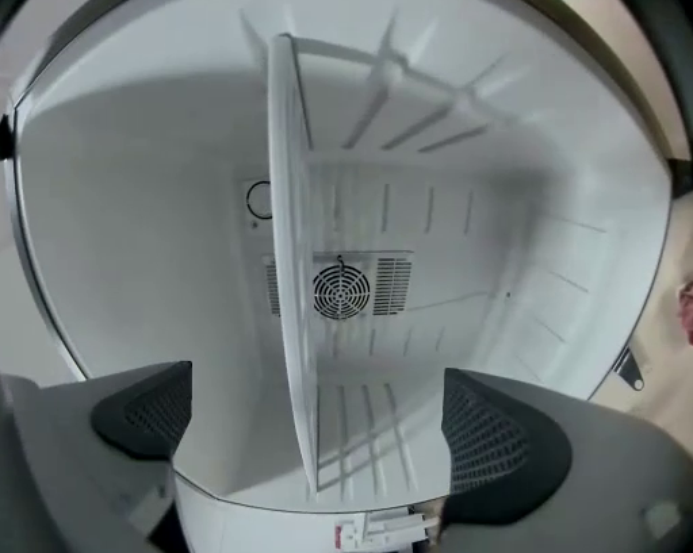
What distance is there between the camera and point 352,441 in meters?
0.249

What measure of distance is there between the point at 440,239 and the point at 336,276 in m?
0.149

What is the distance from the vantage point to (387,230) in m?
0.255

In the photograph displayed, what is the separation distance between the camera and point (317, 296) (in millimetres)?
273

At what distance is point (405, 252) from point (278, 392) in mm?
296

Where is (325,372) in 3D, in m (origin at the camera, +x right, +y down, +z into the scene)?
(-0.034, 0.168, 0.335)

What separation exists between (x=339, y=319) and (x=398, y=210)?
0.170 meters

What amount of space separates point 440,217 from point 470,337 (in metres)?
0.222

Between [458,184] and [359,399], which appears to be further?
[359,399]

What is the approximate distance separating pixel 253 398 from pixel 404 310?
0.903 feet

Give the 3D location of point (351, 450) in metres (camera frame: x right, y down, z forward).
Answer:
(0.014, 0.242, 0.235)

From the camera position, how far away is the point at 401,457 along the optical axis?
22.9cm

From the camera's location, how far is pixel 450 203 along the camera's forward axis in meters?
0.250

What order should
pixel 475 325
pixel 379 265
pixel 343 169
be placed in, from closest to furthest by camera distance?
1. pixel 343 169
2. pixel 379 265
3. pixel 475 325

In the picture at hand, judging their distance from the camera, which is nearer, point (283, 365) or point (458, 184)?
point (458, 184)

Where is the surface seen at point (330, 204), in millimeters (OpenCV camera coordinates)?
(-17, -86, 236)

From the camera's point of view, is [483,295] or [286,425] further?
[483,295]

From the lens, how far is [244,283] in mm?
269

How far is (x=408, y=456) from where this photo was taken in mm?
230

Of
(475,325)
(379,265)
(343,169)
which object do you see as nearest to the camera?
(343,169)

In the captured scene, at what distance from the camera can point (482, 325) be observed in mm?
327

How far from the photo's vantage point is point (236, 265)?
255mm

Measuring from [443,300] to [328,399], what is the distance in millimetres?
242
